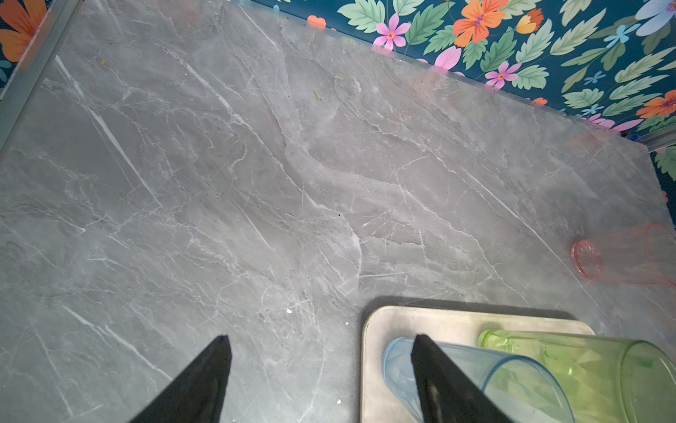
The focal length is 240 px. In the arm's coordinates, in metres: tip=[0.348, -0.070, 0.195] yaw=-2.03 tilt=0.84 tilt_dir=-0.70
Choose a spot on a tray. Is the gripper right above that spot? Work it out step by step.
Tray: pixel (454, 326)
Going straight down, the gripper lands at: (278, 321)
Offset right in the picture ≈ 0.228 m
Offset up in the picture ≈ -0.011 m
Picture right, in the arm's axes = (cos(yaw), sin(yaw)) = (cos(-2.03), sin(-2.03)) = (-0.443, -0.896)
Picture up, in the arm's axes = (-sin(yaw), cos(yaw)) = (0.896, -0.443)
Move = offset right · picture right + offset up · picture up = 0.228 · (-0.443, -0.896) + (-0.011) · (0.896, -0.443) = (-0.111, -0.199) m
Target = tip + move = (0.348, -0.070) + (-0.111, -0.199) = (0.237, -0.269) m
Distance to move = √((-0.111)² + (-0.199)²) = 0.228 m
Lined up (within 0.02 m)? 0.228 ≥ 0.02, so no
